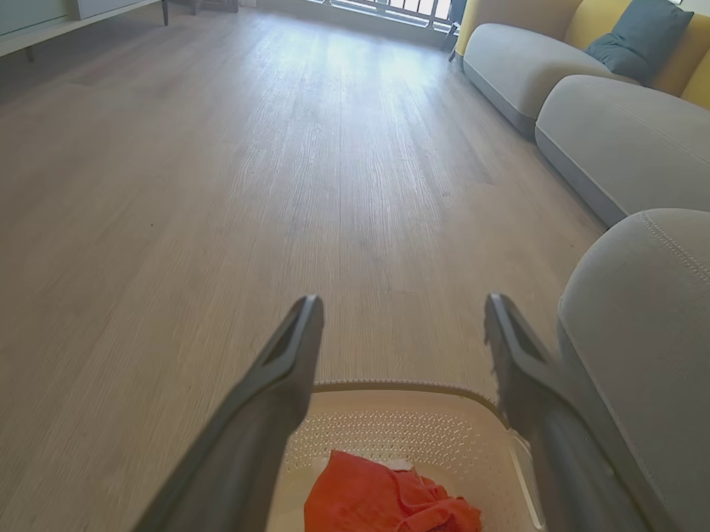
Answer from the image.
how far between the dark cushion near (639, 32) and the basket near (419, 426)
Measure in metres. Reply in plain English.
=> Measured point to point, the dark cushion near (639, 32) and the basket near (419, 426) are 2.028 metres apart.
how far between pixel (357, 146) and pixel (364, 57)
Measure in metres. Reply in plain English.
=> Measured point to point, pixel (357, 146) and pixel (364, 57) are 1.376 metres apart.
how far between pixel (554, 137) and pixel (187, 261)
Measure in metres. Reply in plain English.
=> Measured point to point, pixel (554, 137) and pixel (187, 261) are 1.351 metres apart.
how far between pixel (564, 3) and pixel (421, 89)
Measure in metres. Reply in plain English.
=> Measured point to point, pixel (564, 3) and pixel (421, 89) are 1.122 metres apart.
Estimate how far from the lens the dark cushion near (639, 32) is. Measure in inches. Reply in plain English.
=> Relative to the camera, the dark cushion near (639, 32) sits at a depth of 64.3 inches.
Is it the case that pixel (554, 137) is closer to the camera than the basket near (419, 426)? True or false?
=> False
